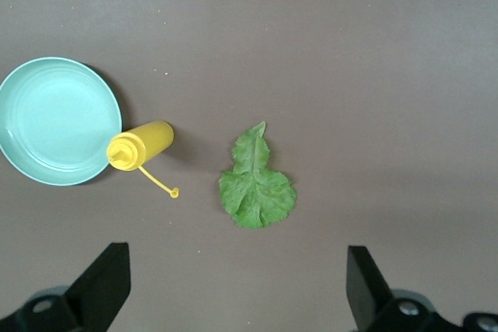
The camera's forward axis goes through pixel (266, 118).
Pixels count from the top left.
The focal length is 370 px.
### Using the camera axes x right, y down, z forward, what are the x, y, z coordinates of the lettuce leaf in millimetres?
(-14, 104, 585)

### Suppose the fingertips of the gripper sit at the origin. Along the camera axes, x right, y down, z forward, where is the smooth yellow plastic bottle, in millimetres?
(-140, -26, 285)

